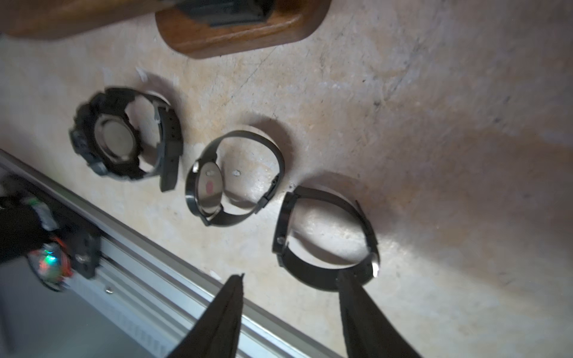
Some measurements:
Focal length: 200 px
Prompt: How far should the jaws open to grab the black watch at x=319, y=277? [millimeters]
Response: about 67 mm

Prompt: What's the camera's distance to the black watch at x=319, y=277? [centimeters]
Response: about 14.2 cm

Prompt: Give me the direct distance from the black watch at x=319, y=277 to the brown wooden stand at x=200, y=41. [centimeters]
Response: about 17.5 cm

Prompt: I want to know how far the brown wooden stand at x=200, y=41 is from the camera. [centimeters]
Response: about 13.9 cm

